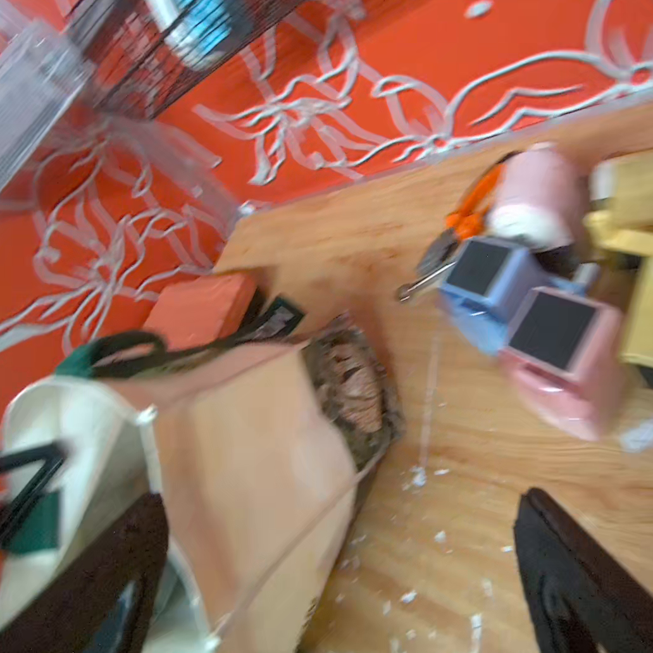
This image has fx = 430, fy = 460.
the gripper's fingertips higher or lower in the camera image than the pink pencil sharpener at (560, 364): Lower
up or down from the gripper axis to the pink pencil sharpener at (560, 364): Down
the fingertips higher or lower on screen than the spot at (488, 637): Higher
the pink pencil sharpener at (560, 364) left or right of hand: Right
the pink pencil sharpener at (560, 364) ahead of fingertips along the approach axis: 142 mm
